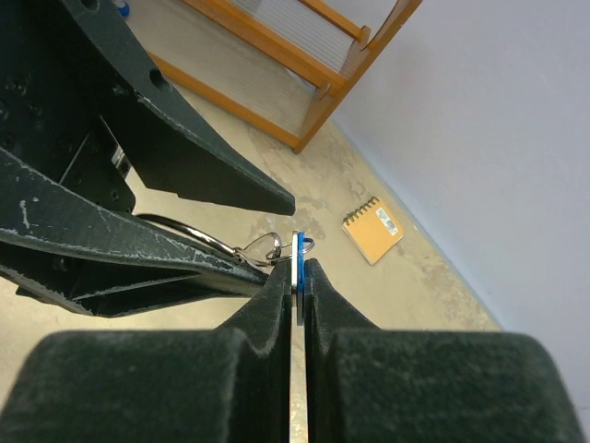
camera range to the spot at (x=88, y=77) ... 5 inches
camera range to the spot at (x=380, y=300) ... 22 inches
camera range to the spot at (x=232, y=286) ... 6 inches
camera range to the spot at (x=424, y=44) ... 21 inches
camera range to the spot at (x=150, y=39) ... 22 inches
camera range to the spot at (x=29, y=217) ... 4 inches
